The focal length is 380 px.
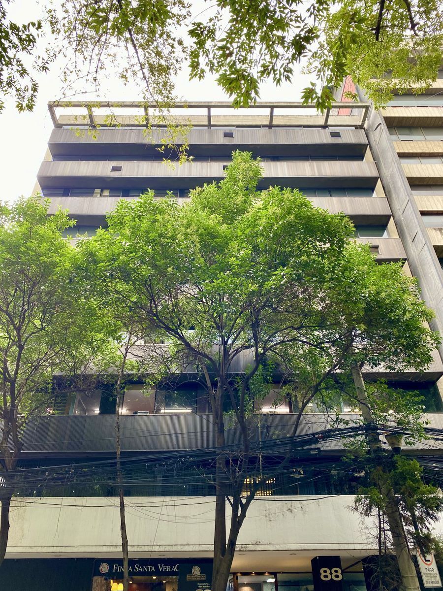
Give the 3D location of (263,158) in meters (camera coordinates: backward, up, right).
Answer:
(-25.12, 8.96, 2.72)

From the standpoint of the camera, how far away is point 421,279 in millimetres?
18844

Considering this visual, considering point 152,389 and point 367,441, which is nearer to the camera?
point 367,441

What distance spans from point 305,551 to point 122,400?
892cm

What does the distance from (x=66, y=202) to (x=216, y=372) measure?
15.6 m

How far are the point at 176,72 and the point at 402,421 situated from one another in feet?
33.0

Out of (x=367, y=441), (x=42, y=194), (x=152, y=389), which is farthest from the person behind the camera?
(x=42, y=194)

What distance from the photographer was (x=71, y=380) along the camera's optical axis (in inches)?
602

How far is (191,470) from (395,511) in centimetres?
607

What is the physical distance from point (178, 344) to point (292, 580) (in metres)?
10.6

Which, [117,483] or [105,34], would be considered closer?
[105,34]

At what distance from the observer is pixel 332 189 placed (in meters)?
23.5

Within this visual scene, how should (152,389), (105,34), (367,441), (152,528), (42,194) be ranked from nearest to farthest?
(105,34), (367,441), (152,528), (152,389), (42,194)

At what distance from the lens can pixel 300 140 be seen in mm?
24547

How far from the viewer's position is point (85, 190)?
23422mm

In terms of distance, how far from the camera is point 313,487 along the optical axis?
14812 millimetres

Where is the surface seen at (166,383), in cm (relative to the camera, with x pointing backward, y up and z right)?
(-1686, -385, -241)

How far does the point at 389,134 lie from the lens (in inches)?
924

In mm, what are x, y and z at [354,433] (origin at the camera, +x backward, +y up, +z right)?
(-10914, -3921, 3781)

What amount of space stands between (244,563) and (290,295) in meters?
10.8

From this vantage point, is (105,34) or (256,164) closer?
(105,34)

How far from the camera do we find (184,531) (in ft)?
42.6

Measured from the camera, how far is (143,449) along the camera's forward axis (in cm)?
1444
